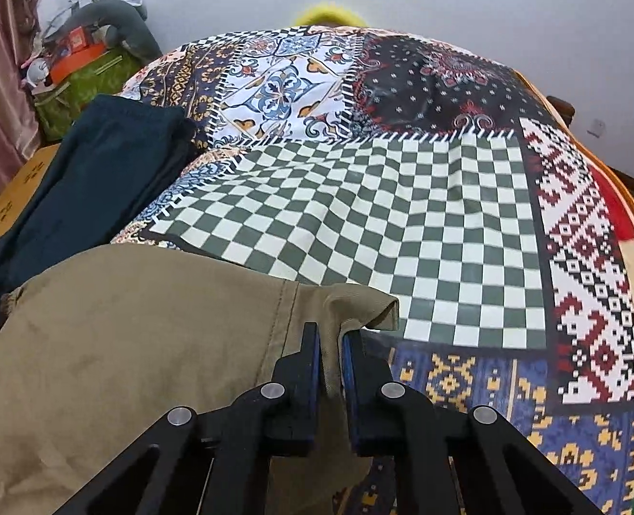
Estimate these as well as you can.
The distance between the lens and the point at <149, 357> is eleven centimetres.
The camera is separated from the point at <235, 161> by twenty-seven centimetres.
Depth-wise, of the point at <400, 396> and the point at <174, 301>, the nearer is the point at <400, 396>.
